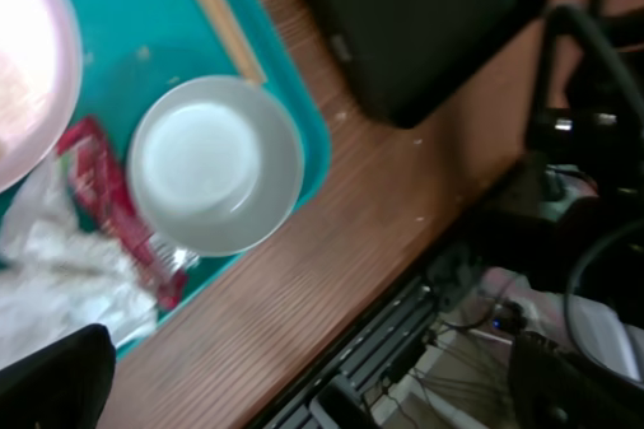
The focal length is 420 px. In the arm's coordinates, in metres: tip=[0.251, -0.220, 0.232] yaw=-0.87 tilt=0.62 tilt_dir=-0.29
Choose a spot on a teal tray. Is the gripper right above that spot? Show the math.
Teal tray: pixel (152, 46)
Where the gripper would land: (152, 217)
Gap right in the image ≈ 0.010 m
Gap up in the image ≈ 0.114 m
Image right, in the arm's axes = (cos(yaw), sin(yaw)) = (cos(-0.87), sin(-0.87)) = (0.645, -0.764)
Image up, in the arm's axes = (-sin(yaw), cos(yaw)) = (0.764, 0.645)
Move = gap right × image right + gap up × image up = 0.010 × (0.645, -0.764) + 0.114 × (0.764, 0.645) = (0.094, 0.066) m
Goal = tip + move = (0.251, -0.220) + (0.094, 0.066) = (0.345, -0.154) m
Distance to move = √(0.094² + 0.066²) = 0.115 m
Lined up (within 0.02 m)? 0.115 ≥ 0.02, so no
